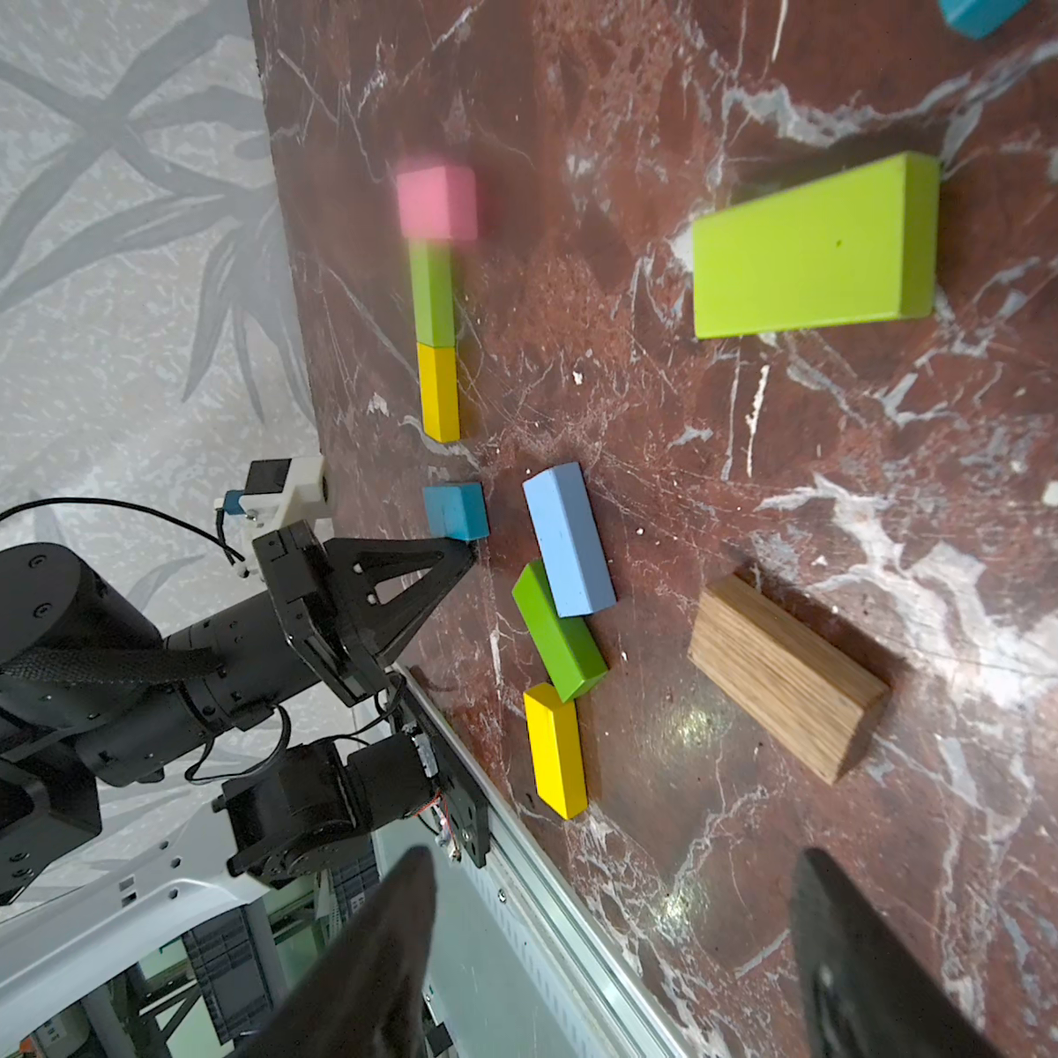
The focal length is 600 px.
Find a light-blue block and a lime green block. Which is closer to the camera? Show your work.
Light-blue block: pixel (555, 494), depth ≈ 25.3 cm
Lime green block: pixel (820, 255), depth ≈ 13.8 cm
Compare the depths: 13.8 < 25.3
Closer: lime green block
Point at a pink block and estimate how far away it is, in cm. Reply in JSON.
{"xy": [438, 192], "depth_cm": 27.7}
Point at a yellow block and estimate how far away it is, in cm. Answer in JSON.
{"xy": [550, 714], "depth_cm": 30.4}
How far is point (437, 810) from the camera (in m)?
0.532
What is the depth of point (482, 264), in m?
0.290
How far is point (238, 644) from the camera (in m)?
0.306
